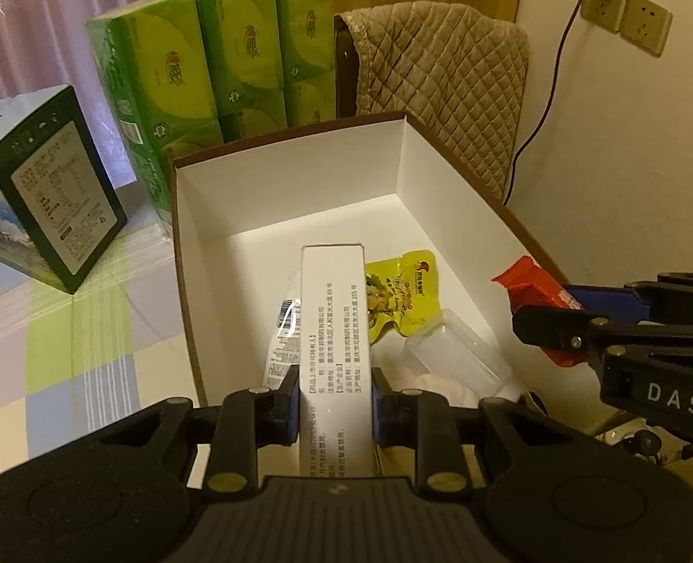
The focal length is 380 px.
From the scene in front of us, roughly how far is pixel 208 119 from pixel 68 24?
3.518 feet

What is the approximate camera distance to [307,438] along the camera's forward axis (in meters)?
0.120

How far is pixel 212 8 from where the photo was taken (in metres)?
0.248

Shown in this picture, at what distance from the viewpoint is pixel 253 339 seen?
13.03 inches

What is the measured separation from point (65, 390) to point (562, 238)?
0.897 m

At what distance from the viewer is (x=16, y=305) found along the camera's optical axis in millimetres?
337

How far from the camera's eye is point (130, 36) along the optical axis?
212 millimetres

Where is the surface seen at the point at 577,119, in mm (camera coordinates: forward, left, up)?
(570, -443, 310)

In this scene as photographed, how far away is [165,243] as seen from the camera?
1.321 ft

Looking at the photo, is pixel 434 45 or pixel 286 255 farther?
pixel 434 45

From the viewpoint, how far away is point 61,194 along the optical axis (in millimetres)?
302

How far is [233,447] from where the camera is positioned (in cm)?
7.2

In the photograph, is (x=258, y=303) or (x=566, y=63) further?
(x=566, y=63)

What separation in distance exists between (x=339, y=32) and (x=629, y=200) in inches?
22.61

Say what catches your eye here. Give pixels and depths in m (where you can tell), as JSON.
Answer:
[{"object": "white medicine carton", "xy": [333, 328], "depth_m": 0.136}, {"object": "yellow snack pouch", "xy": [400, 292], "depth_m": 0.348}, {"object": "barcoded sachet", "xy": [285, 337], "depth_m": 0.317}, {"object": "clear plastic container", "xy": [453, 350]}, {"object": "open white box", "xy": [291, 187], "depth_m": 0.386}]

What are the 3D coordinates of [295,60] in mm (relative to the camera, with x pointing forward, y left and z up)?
(353, 54, 239)

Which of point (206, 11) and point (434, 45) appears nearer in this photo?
point (206, 11)

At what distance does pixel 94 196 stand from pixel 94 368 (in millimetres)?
195
